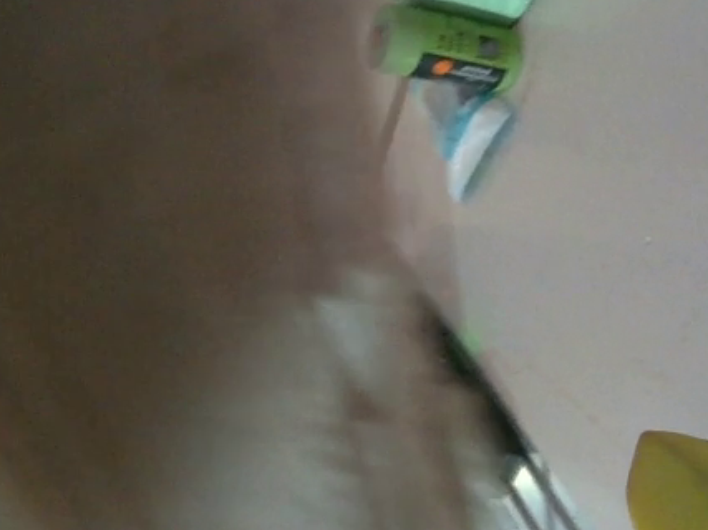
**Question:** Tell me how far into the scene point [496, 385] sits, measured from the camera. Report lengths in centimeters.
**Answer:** 49.1 cm, roughly.

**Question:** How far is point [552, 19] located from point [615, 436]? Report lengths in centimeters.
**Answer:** Roughly 28.3 cm.

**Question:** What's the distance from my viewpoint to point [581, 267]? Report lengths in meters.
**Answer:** The camera is 0.415 m from point [581, 267].

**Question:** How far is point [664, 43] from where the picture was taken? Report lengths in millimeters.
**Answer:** About 361 mm from the camera.

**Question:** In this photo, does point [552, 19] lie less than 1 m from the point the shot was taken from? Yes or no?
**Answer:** yes

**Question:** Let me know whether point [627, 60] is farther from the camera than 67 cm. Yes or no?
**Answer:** no

